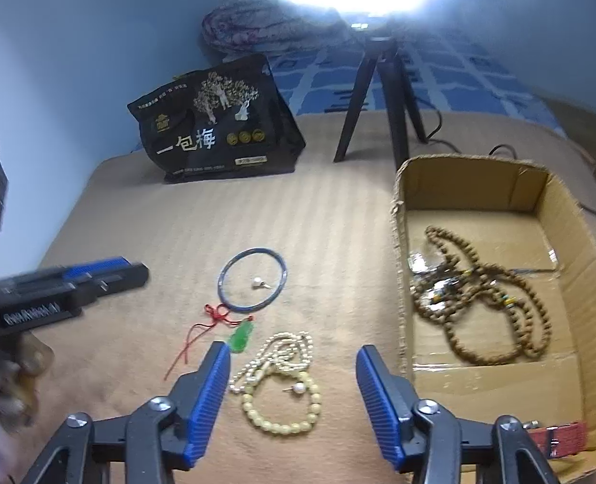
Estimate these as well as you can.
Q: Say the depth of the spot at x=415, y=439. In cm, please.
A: 6.4 centimeters
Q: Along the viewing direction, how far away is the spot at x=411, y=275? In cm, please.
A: 23.6 centimeters
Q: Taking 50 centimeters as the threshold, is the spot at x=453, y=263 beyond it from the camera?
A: No
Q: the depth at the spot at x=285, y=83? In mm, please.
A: 661 millimeters
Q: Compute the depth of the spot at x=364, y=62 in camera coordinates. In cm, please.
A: 26.2 centimeters
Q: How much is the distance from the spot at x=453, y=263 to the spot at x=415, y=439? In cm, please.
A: 18.7 centimeters
